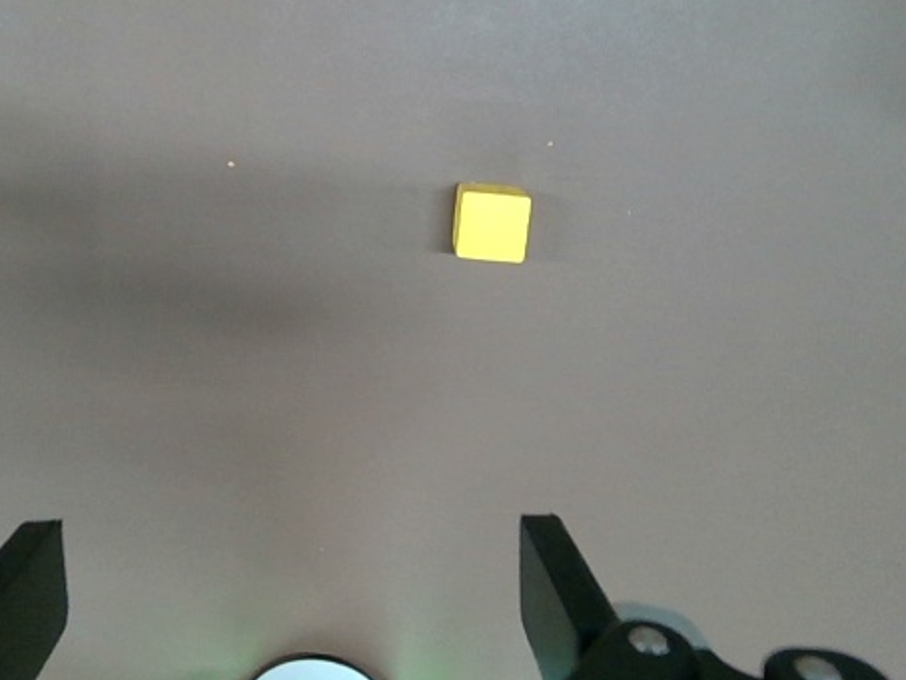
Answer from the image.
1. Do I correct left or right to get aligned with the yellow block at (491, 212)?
Right.
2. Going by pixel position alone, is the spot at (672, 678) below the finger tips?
Yes.
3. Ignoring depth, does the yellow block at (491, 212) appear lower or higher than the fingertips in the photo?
Higher.
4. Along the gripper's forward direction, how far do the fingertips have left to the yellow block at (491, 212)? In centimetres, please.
Approximately 39.6cm.
